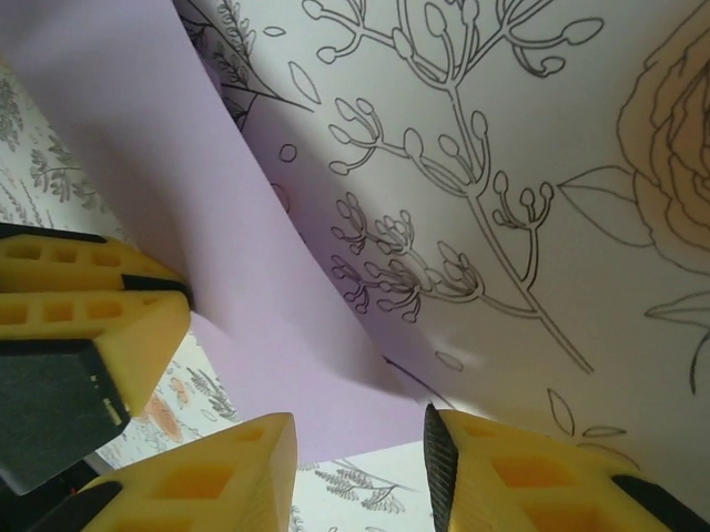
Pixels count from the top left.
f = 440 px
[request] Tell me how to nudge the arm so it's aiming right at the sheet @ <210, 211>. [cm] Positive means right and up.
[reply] -4.6, 3.1
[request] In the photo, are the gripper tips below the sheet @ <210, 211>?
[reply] yes
